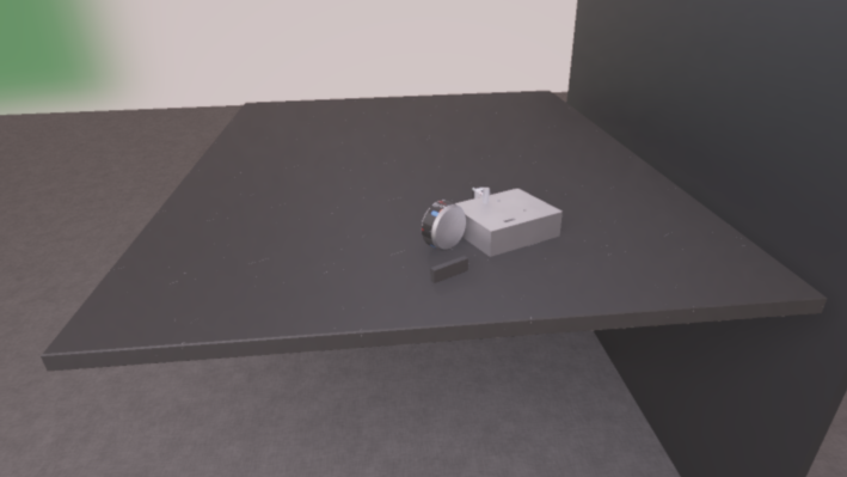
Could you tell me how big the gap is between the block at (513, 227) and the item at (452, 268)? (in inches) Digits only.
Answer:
2.4
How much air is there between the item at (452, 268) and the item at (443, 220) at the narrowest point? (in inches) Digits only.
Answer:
2.4
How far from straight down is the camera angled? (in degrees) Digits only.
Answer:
63
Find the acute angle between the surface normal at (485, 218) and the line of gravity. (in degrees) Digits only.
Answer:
1
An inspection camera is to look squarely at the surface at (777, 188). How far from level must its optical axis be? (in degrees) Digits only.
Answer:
0
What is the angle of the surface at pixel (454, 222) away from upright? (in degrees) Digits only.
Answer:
0
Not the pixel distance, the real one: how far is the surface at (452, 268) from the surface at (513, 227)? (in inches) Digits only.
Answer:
5.7
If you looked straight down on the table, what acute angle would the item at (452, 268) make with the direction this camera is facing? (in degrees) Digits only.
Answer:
56
